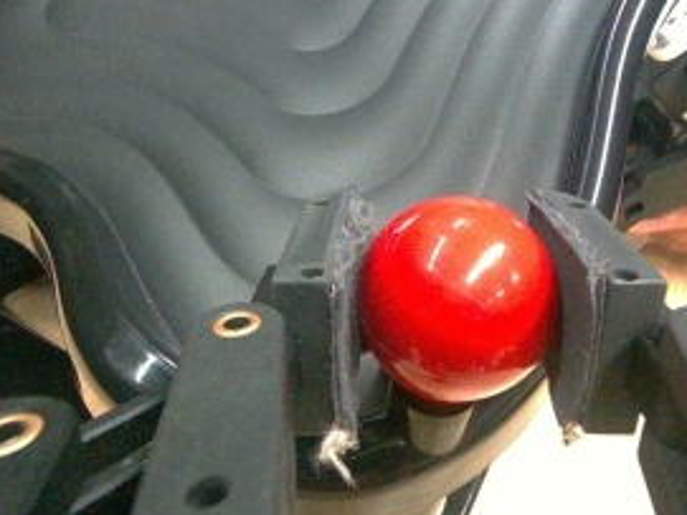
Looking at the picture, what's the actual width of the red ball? About 1.1 inches.
